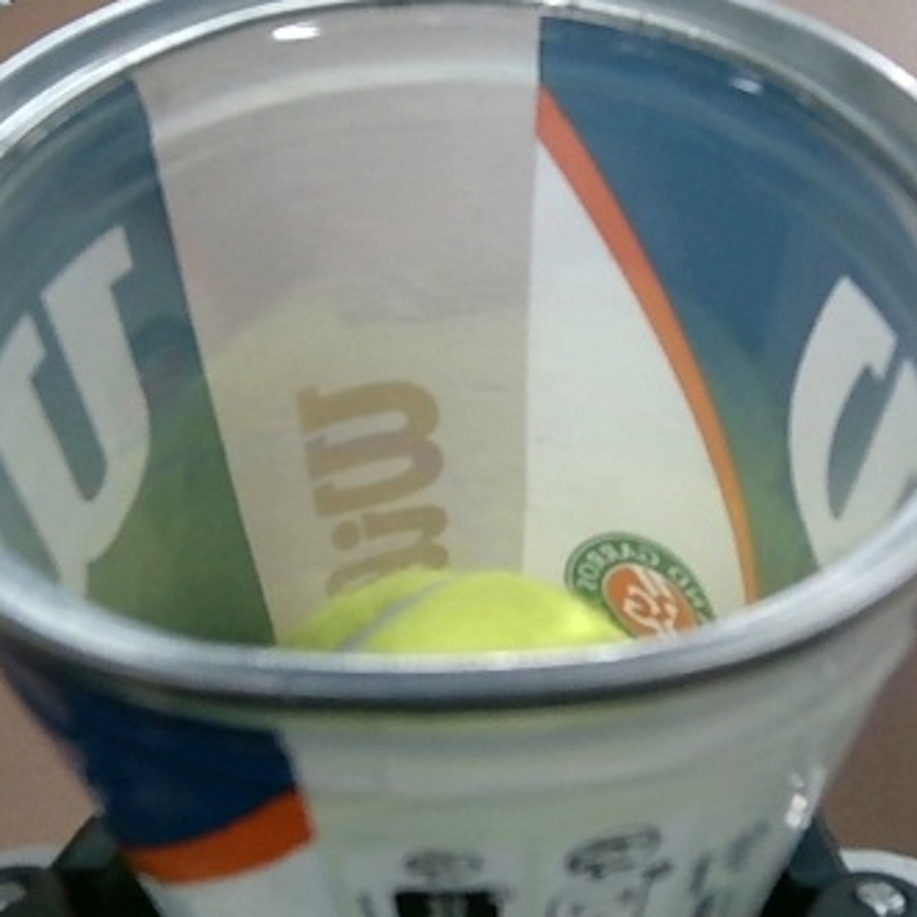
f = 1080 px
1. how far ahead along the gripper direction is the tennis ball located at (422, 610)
about 0.6 in
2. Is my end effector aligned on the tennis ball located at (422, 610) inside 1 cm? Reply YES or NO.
NO
